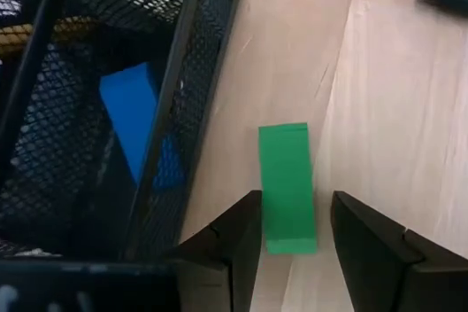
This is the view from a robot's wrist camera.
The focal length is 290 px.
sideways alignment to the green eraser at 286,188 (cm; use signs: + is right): -0.3
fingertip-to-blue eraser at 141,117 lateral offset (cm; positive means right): -6.1
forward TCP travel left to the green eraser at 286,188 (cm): 0.5
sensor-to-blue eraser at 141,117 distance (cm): 11.6
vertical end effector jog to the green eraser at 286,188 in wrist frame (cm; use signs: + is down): -0.5
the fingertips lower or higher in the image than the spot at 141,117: lower
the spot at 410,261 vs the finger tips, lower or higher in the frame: lower
